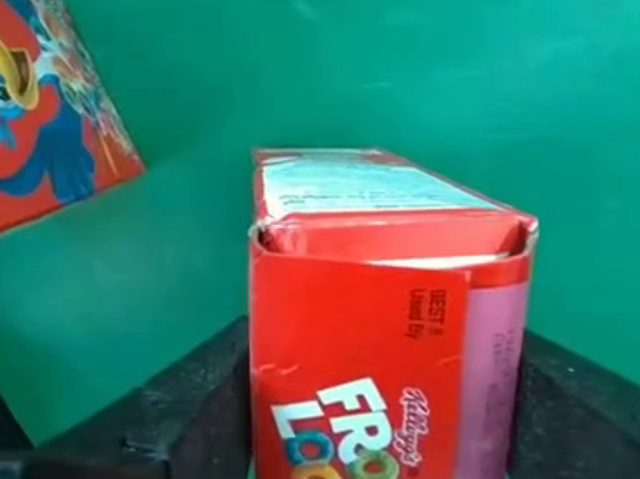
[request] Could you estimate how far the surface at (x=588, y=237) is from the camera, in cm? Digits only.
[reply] 20.7
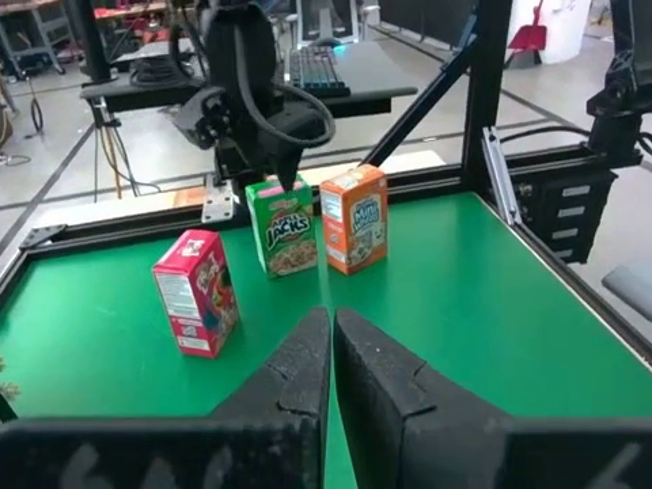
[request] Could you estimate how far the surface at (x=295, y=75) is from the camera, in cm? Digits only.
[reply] 108.8
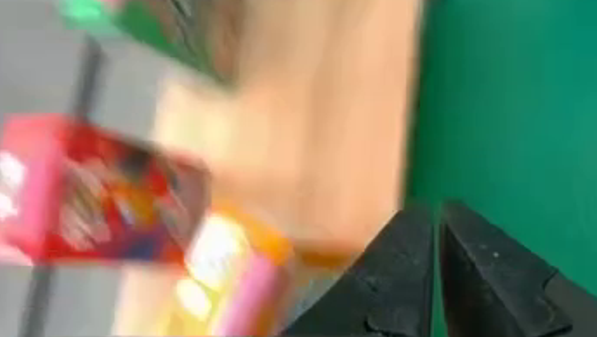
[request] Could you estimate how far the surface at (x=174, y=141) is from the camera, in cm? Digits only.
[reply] 43.1
